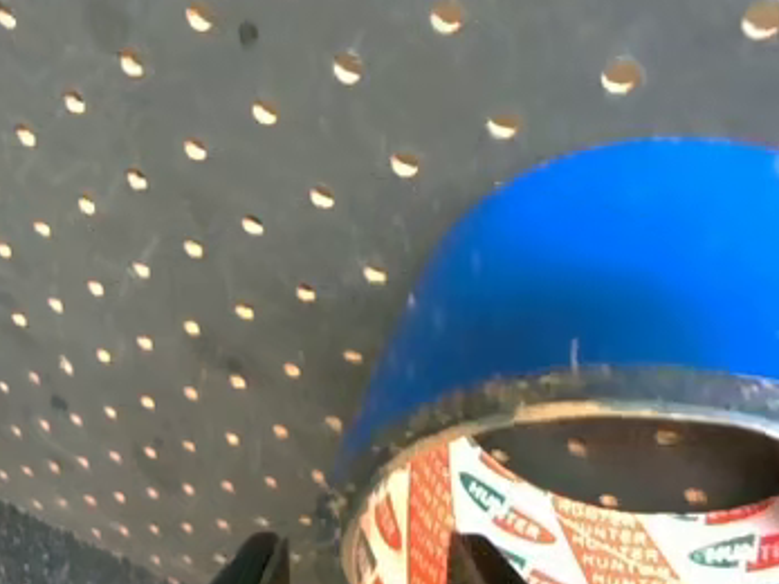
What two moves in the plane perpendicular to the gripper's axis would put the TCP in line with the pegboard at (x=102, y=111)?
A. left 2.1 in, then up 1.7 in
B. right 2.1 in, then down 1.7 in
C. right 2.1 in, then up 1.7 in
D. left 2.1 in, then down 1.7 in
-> A. left 2.1 in, then up 1.7 in
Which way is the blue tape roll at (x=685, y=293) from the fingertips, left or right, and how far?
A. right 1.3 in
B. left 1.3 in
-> A. right 1.3 in
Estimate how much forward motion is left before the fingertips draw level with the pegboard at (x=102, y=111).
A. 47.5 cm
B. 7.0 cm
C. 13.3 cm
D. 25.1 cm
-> B. 7.0 cm
